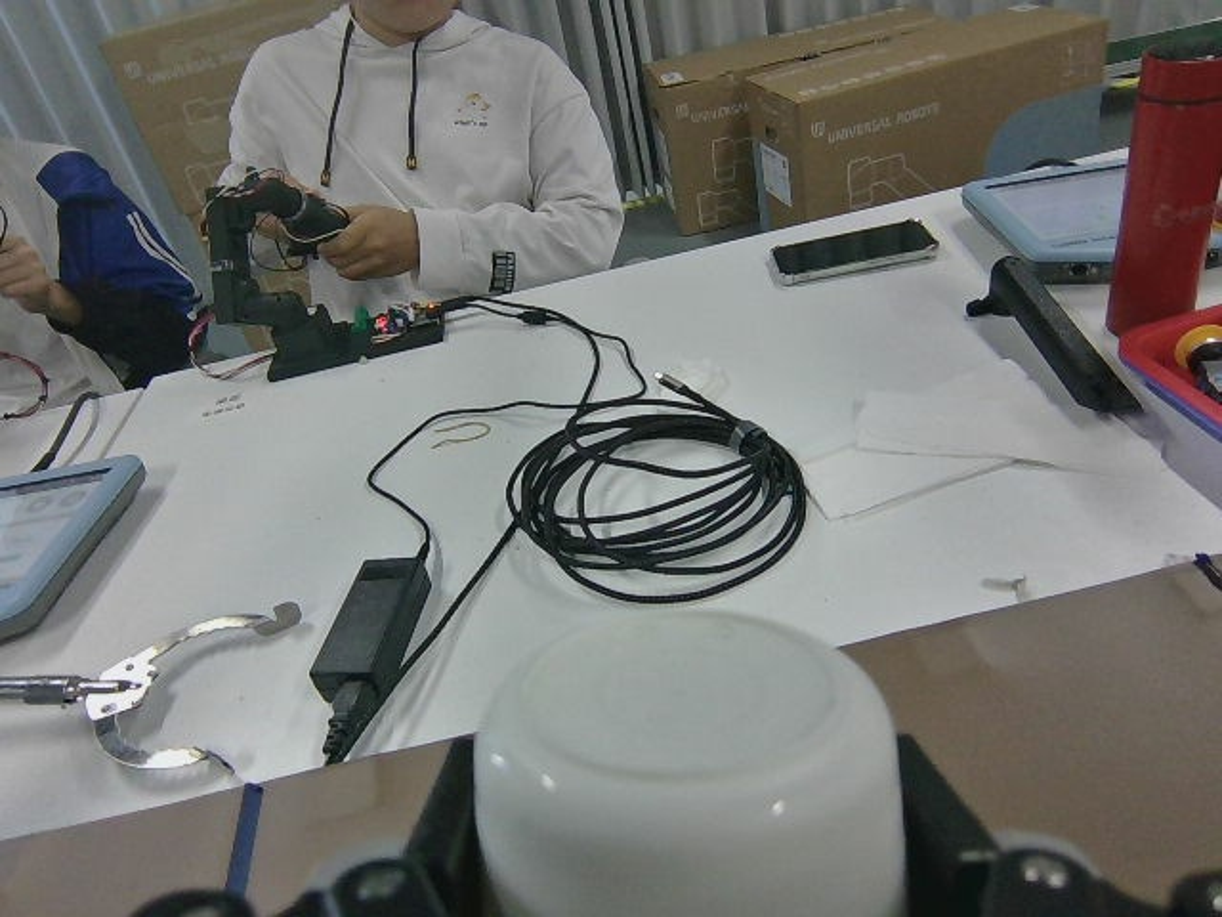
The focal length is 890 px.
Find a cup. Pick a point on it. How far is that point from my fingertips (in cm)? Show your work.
Where the fingertips would meet: pixel (680, 778), depth ≈ 16.0 cm
Cup: pixel (680, 763), depth ≈ 11.5 cm
Forward = object depth - fingertip depth = 11.5 - 16.0 = -4.5 cm
Right of the fingertips ≈ -0.3 cm
Down from the fingertips ≈ -1.8 cm
Straight-line distance = √(forward² + right² + down²) = √((-4.5)² + (-0.3)² + (-1.8)²) = 4.9 cm
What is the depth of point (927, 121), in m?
2.443
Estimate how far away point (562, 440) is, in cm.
74.5
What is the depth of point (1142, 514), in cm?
57.5
